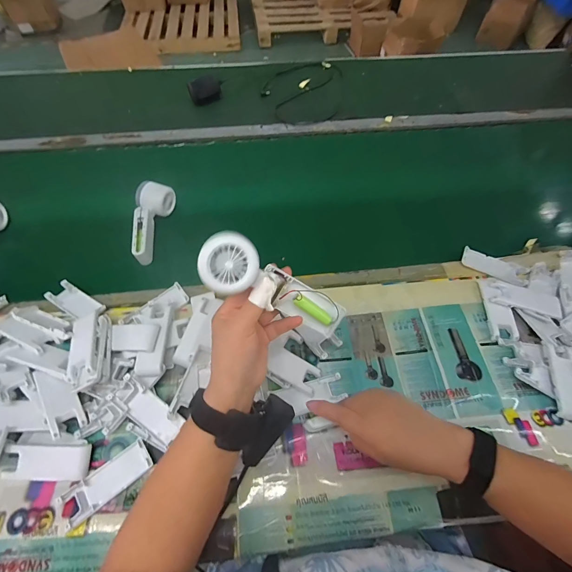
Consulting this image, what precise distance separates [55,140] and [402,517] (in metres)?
0.970

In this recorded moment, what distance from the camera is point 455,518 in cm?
38.3

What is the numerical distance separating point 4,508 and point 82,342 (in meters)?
0.197

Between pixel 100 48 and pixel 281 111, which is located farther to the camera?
pixel 100 48

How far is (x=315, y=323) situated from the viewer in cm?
36.4

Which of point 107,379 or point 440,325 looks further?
point 440,325

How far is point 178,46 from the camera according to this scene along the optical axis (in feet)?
7.141

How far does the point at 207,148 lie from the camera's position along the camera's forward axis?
72.7 centimetres

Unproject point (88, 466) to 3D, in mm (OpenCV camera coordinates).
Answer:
(-244, 222, 402)

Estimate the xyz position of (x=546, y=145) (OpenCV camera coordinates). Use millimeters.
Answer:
(810, -438, 985)

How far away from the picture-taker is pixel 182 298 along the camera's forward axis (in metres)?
0.511

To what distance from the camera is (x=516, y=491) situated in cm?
32.2

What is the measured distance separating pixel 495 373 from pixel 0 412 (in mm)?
674

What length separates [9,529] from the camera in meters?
0.371

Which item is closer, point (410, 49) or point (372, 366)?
point (372, 366)

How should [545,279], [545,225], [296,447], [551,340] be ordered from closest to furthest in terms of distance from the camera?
[296,447] < [551,340] < [545,279] < [545,225]

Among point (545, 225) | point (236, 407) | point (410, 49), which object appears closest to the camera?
point (236, 407)

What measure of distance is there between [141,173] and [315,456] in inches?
26.16

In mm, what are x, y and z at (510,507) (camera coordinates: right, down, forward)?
(215, 213, 323)

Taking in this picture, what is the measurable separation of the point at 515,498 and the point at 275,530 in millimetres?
252

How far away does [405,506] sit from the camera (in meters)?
0.390

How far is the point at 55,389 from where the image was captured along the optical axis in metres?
0.419

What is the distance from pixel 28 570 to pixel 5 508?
2.89 inches
